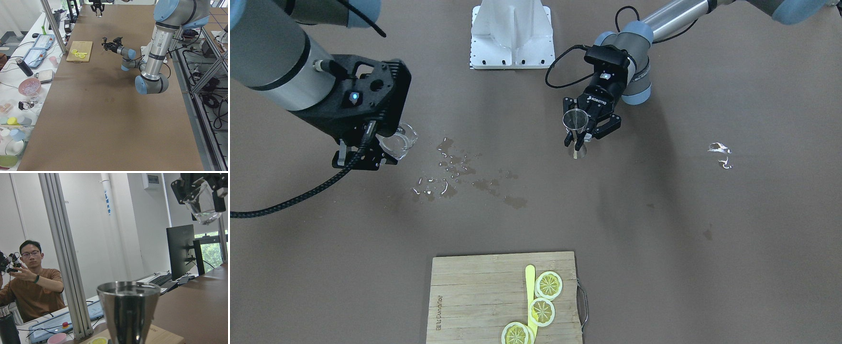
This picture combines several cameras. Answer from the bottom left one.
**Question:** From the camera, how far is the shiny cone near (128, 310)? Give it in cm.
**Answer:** 21.5 cm

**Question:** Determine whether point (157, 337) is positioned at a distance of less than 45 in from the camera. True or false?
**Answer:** True

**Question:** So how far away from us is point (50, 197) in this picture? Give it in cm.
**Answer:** 54.9 cm

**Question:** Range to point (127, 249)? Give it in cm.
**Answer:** 267.8 cm

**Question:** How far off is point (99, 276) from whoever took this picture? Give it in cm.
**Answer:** 287.0 cm

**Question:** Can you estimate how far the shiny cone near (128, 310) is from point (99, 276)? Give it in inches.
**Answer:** 105.5 in

